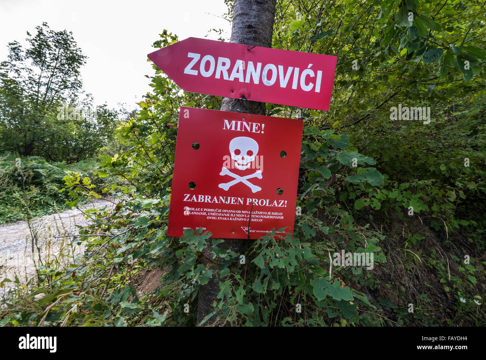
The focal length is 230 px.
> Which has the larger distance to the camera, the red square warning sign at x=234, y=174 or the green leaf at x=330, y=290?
red square warning sign
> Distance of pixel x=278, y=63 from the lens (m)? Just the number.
0.741
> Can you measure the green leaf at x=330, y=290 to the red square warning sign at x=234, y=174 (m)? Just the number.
0.419
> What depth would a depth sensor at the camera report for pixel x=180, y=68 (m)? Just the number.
0.708
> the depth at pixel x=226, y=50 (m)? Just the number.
0.721
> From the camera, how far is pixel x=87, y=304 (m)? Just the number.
0.644
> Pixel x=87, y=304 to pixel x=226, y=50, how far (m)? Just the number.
0.838
